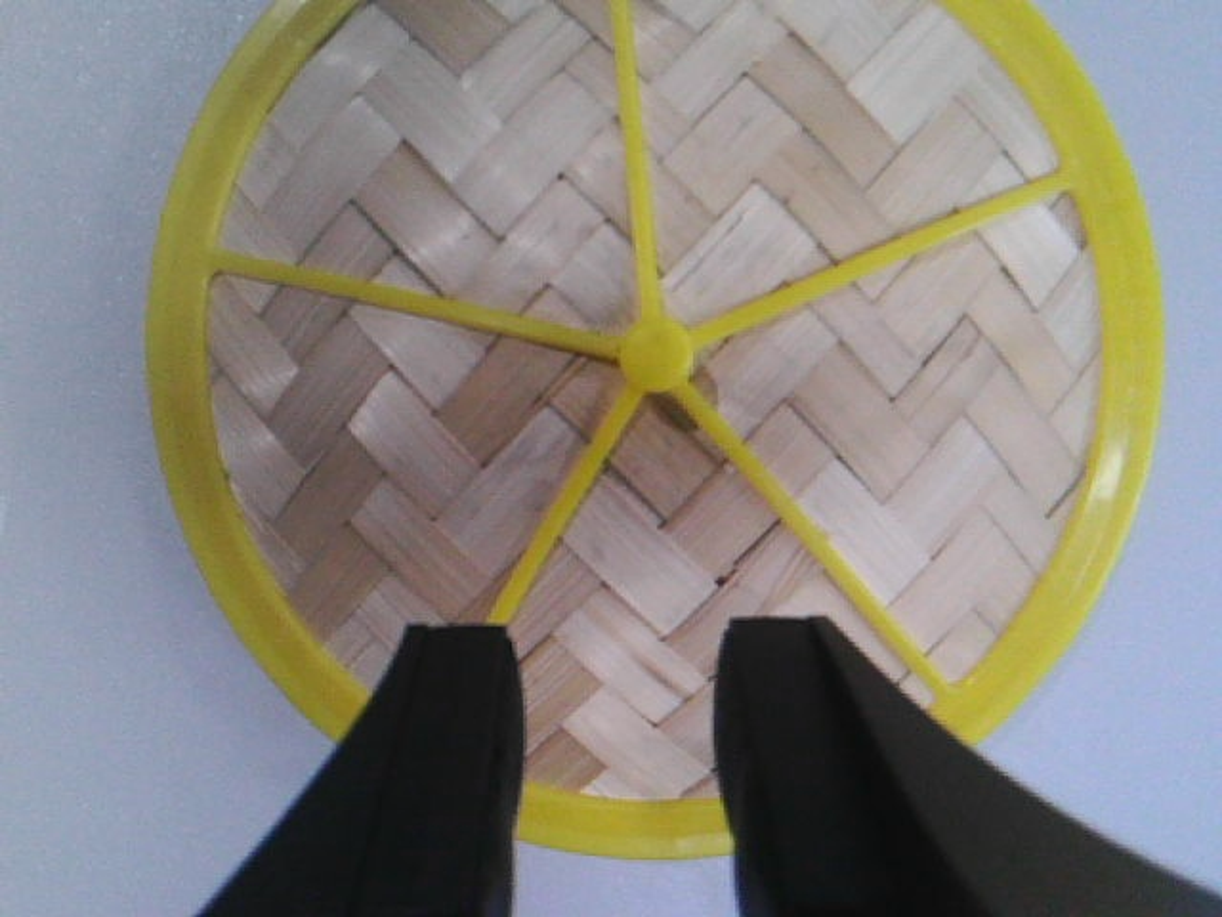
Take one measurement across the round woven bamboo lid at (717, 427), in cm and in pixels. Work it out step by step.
Physical span ~ 21.4 cm
Edges: (159, 427), (1148, 427)
Span in pixels = 1148 - 159 = 989 px
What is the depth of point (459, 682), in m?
0.097
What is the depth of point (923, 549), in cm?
19.6
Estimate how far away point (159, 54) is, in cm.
22.2
